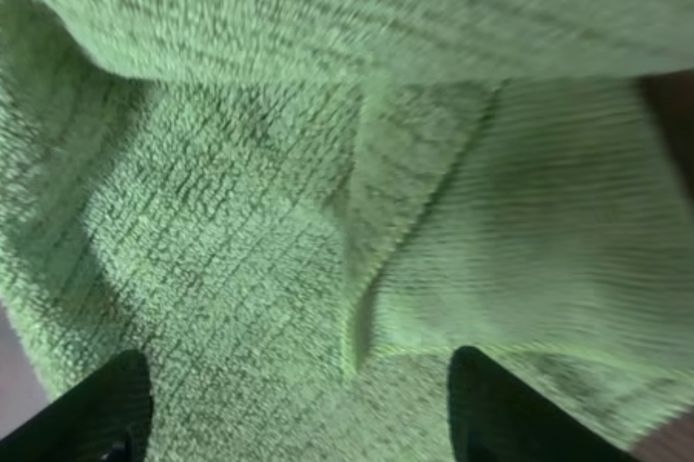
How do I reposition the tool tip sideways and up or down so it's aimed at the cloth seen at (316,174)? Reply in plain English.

The planar move that aligns the end effector with the cloth seen at (316,174) is 0.006 m to the right and 0.026 m up.

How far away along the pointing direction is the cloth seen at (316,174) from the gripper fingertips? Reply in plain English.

Along the tool axis, the cloth seen at (316,174) sits beyond the tool tip by 0.044 m.

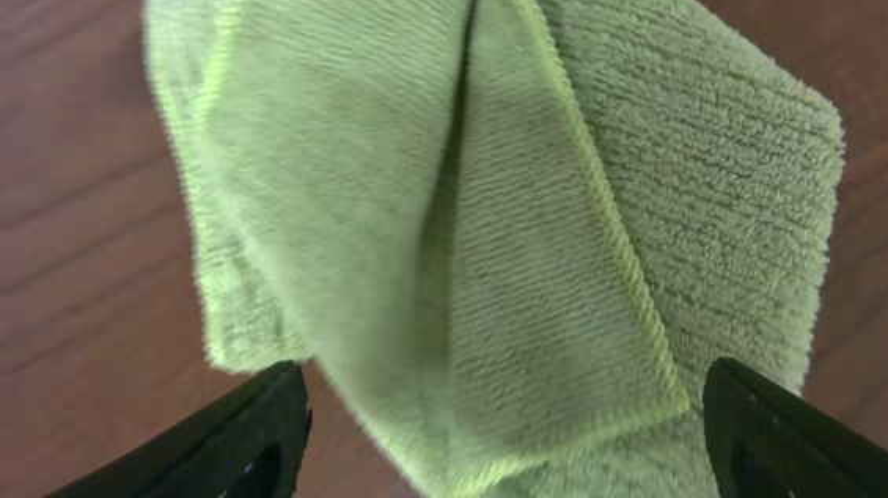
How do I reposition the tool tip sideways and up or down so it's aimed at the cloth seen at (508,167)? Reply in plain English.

The planar move that aligns the end effector with the cloth is 0.002 m to the right and 0.028 m up.

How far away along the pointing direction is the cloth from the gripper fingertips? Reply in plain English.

Along the tool axis, the cloth sits beyond the tool tip by 0.049 m.

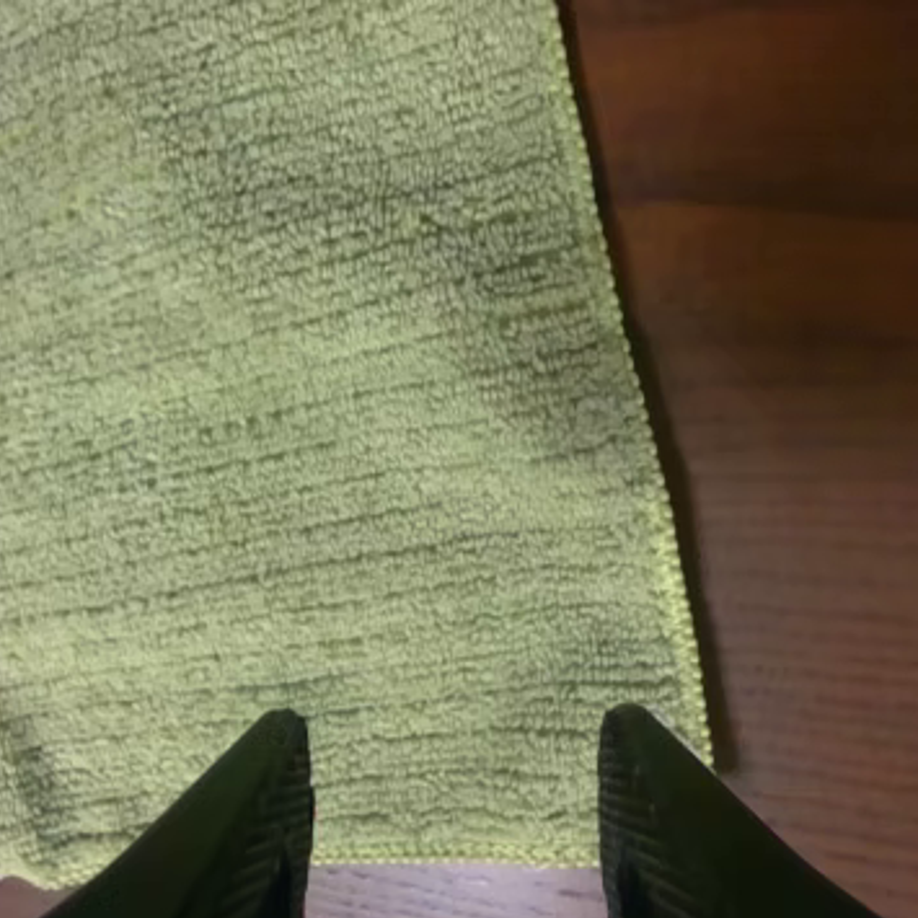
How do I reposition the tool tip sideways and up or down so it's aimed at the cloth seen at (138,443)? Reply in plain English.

The planar move that aligns the end effector with the cloth is 0.060 m to the left and 0.007 m up.

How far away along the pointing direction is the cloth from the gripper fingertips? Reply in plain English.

Along the tool axis, the cloth sits beyond the tool tip by 0.077 m.

